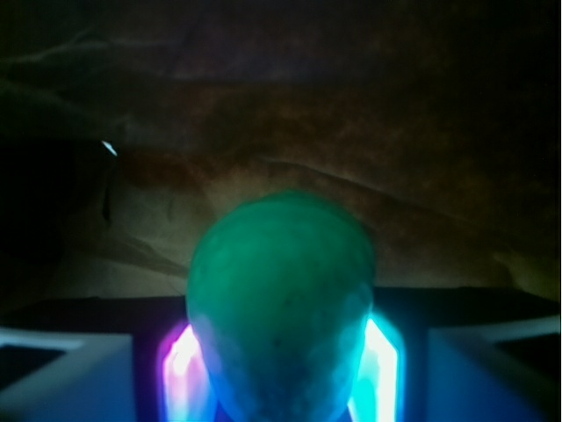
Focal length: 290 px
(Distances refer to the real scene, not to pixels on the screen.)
The spot at pixel (60,284) and the spot at pixel (283,163): distance?
6.1 centimetres
Could you estimate how far the spot at pixel (140,276) is from the camera?
6.8 centimetres
From where this photo was taken, how far away is the spot at pixel (131,183)?
6.3 centimetres
